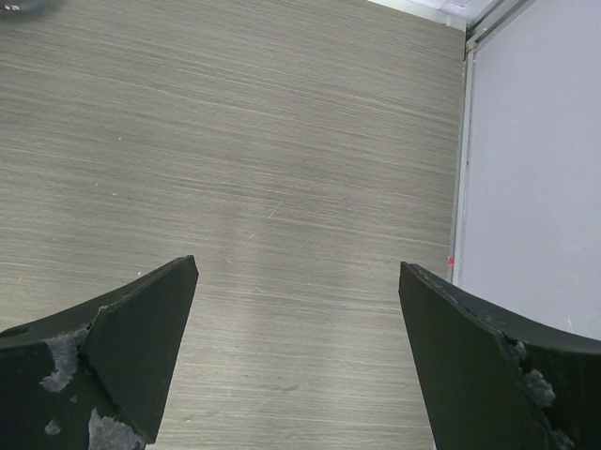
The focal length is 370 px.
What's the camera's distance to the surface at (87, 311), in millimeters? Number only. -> 90
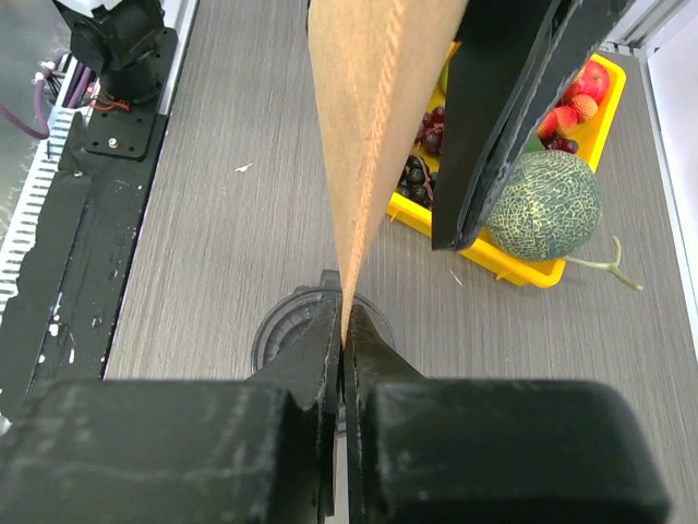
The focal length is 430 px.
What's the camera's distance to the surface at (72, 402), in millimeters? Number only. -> 34
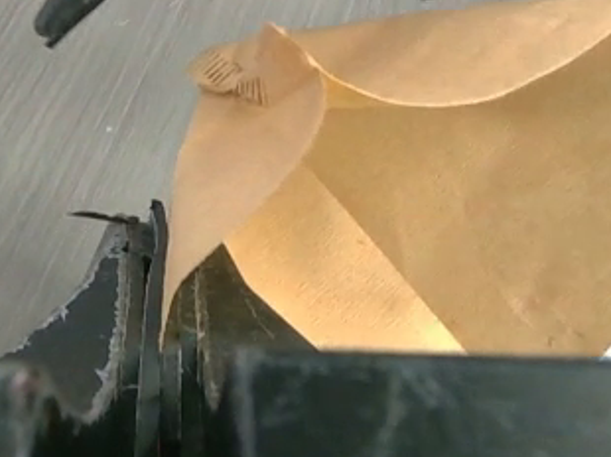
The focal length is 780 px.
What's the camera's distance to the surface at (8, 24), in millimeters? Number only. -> 542
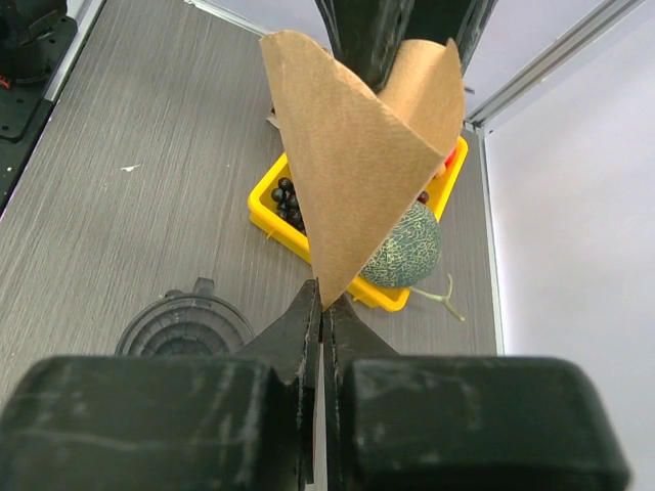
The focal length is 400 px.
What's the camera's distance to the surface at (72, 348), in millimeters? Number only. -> 408
